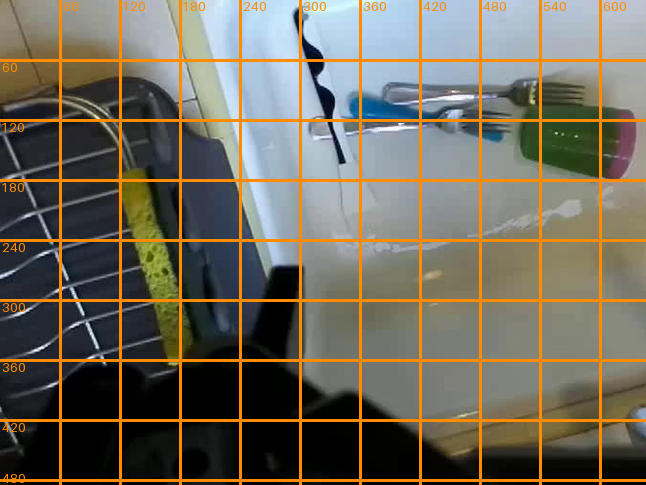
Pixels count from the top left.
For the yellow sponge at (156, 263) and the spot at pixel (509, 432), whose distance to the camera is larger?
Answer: the spot at pixel (509, 432)
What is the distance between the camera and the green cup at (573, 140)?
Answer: 61.9 centimetres
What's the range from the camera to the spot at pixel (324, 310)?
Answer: 65.9 centimetres
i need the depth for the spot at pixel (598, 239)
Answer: 67.8 centimetres
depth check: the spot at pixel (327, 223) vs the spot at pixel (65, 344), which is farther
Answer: the spot at pixel (327, 223)
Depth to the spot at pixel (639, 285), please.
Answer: 67.9 centimetres
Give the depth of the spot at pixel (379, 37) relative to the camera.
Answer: 60.1 centimetres
